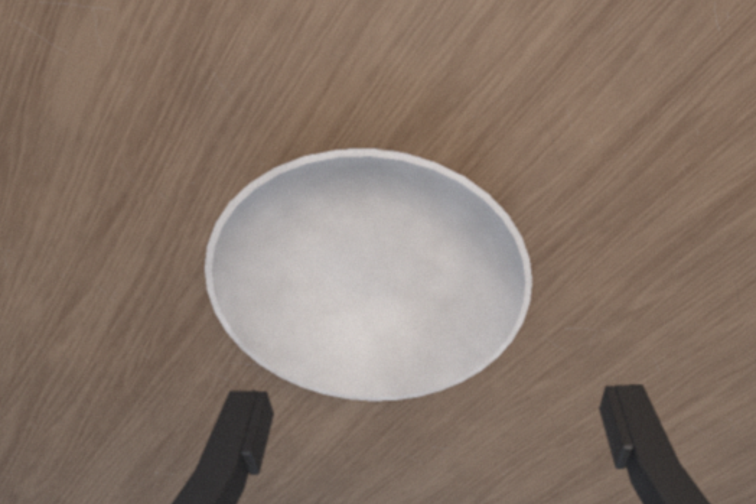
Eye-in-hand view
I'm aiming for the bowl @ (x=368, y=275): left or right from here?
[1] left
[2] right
1
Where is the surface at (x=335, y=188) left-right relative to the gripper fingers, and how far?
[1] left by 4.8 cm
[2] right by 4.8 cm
1
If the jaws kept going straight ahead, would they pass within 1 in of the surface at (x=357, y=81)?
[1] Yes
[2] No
2
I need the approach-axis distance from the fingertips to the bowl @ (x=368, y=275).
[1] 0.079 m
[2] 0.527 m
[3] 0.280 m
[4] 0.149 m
4
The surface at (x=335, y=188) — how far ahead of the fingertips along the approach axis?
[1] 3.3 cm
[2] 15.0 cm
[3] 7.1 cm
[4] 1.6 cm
2
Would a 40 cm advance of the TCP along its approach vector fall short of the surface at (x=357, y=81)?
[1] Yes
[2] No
2
